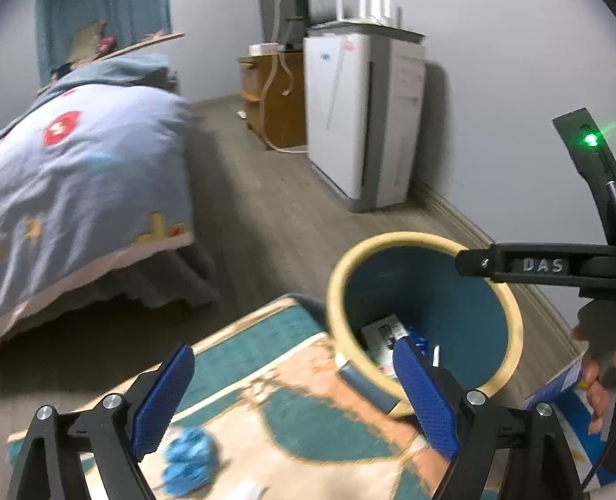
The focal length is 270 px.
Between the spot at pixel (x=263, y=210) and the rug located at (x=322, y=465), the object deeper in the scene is the spot at pixel (x=263, y=210).
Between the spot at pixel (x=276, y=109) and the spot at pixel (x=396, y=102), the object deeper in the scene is the spot at pixel (x=276, y=109).
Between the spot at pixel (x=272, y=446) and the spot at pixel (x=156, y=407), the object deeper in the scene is the spot at pixel (x=272, y=446).
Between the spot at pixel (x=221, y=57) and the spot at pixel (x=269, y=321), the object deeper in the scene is the spot at pixel (x=221, y=57).
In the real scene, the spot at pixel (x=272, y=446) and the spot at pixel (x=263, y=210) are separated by 0.784m, point to point.
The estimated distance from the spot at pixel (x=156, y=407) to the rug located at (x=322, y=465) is 0.207m.
